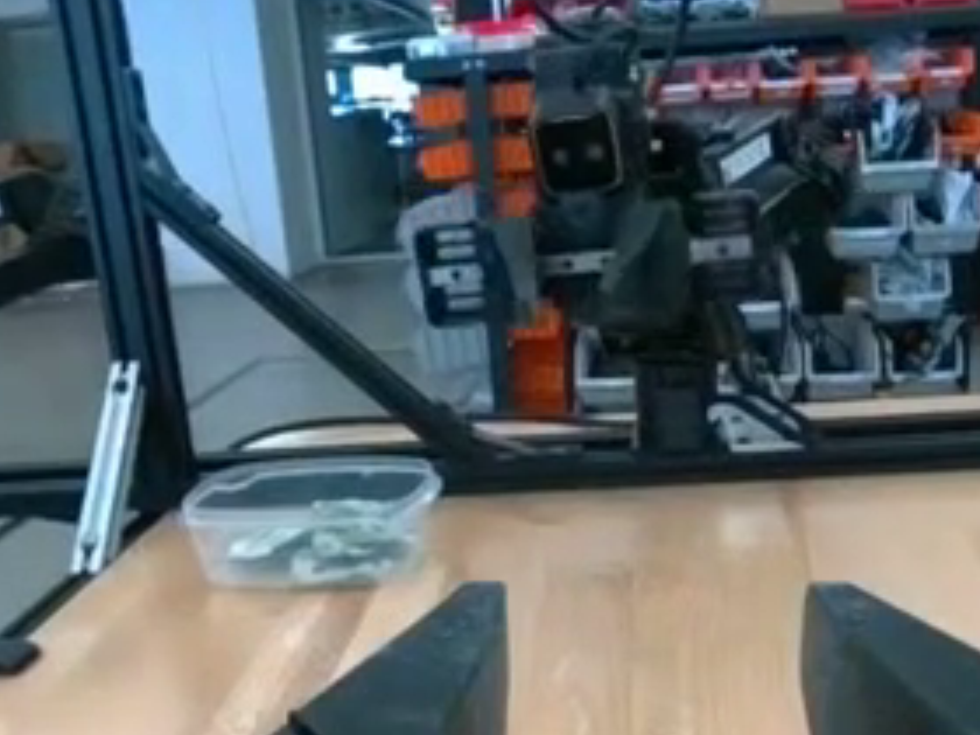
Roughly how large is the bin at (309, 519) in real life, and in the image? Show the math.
Physical size ≈ 13.5 cm
Edges: (183, 523), (421, 523)
Size in pixels = 421 − 183 = 238 px
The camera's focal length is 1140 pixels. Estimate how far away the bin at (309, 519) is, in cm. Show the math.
Distance from the camera = focal length × physical size / size in pixels = 1140 × 13.5 / 238 = 64.7 cm
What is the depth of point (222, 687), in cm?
53.4
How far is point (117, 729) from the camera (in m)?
0.506
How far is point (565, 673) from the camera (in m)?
0.524
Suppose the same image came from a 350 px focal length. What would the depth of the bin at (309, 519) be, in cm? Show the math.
Distance from the camera = focal length × physical size / size in pixels = 350 × 13.5 / 238 = 19.9 cm
